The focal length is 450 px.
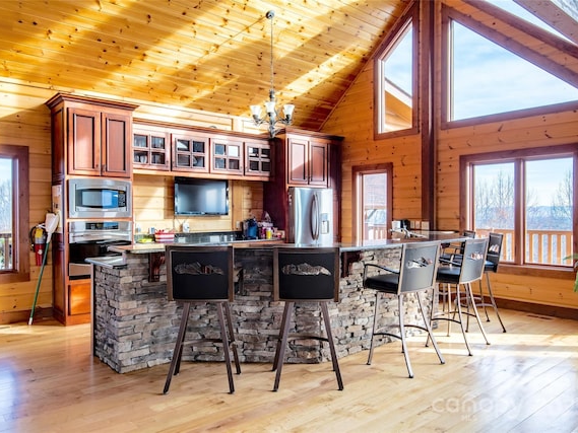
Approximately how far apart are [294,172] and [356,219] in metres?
1.33

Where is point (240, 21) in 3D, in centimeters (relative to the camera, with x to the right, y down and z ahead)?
(-60, -238, 545)

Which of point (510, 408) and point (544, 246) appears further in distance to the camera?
point (544, 246)

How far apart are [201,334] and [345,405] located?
4.49 ft

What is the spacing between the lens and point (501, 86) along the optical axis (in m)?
5.72

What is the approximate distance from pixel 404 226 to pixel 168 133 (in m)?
3.48

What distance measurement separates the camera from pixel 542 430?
2457mm

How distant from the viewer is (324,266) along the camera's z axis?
298cm

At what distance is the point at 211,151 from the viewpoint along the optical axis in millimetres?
6232

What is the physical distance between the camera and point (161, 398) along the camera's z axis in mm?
2919

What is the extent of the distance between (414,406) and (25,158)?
4827mm

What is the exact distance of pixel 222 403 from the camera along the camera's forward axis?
112 inches

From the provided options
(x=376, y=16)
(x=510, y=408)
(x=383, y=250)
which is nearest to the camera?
(x=510, y=408)

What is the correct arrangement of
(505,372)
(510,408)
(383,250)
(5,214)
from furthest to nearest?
(5,214), (383,250), (505,372), (510,408)

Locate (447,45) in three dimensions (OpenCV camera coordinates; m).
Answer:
(2.18, -2.36, 6.14)

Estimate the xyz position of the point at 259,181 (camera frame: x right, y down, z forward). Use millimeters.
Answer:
(-458, -552, 6915)

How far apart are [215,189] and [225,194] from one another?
0.17 meters

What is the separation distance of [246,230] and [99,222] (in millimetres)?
2298

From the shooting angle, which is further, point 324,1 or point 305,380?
point 324,1

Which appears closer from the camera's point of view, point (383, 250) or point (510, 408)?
point (510, 408)

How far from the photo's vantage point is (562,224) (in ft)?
17.3

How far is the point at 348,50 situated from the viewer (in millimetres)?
6689

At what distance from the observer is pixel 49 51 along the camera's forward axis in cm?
483
